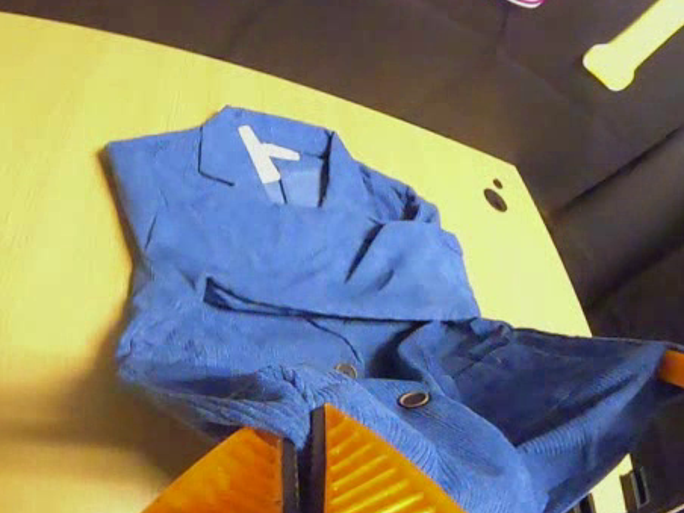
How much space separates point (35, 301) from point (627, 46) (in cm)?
92.6

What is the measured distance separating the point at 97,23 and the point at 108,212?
0.36 m

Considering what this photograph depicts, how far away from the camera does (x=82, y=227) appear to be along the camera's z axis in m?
0.40

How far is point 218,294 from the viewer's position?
0.41m

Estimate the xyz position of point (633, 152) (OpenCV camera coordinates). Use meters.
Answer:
(0.662, -0.261, 0.930)

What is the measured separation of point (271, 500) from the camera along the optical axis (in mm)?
96

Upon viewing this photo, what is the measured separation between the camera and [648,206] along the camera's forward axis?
38.18 inches

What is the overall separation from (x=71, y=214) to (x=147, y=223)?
0.08 meters

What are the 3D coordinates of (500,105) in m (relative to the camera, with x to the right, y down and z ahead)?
(0.284, -0.301, 0.788)

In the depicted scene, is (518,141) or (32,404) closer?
(32,404)

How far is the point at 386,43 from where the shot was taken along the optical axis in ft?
2.12

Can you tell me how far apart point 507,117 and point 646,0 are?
14.48 inches

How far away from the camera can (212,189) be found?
49.6 cm

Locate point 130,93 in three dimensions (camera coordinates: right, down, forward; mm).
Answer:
(-259, -231, 529)

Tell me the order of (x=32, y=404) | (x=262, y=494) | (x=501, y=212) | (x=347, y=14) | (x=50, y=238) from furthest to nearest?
(x=501, y=212) → (x=347, y=14) → (x=50, y=238) → (x=32, y=404) → (x=262, y=494)

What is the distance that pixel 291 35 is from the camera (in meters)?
0.62

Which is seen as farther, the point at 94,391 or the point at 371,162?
the point at 371,162

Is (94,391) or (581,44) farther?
(581,44)

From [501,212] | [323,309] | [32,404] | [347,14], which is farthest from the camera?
[501,212]

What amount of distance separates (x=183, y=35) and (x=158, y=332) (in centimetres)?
48.9

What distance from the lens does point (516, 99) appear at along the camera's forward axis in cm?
77.6

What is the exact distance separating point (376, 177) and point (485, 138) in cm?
34.7

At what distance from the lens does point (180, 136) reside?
0.51m
